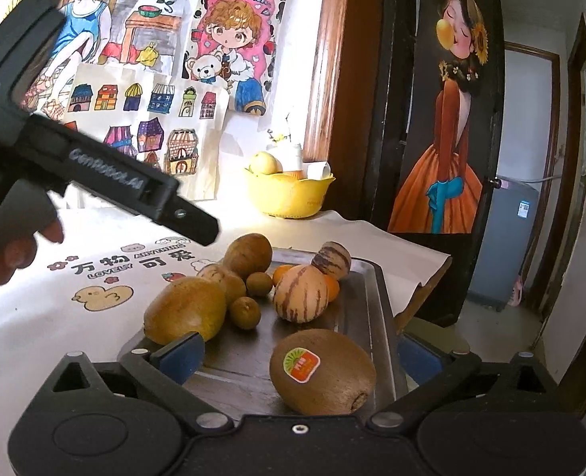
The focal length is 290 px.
From this vantage point, how far off is the kiwi seen at <323, 373>?
=> Looks like 0.147 meters.
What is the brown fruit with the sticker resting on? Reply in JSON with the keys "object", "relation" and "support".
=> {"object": "brown fruit with a sticker", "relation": "on", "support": "dark tray"}
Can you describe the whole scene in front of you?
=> A dark tray holding several round and oval fruit-like items, mostly brown, sits on a table with a pale, printed cover, and black gripper parts show at the left and bottom edges. Behind it are a yellow container, colourful drawings on the wall and a tall painting of a figure in an orange skirt. On the right, a doorway leads to another area with a grey box-shaped object.
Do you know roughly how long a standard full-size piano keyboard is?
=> A standard 88-key piano keyboard is about 1.2 metres long.
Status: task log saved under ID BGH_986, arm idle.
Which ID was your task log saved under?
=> BGH_986
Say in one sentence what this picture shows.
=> It shows a dark tray of brown, fruit-like items on a table with a printed cover, with black gripper parts in front and colourful artwork behind.
Is it the case that the surface at <429, 330> is closer to the camera than the tray seen at <377, 303>? True or false?
=> false
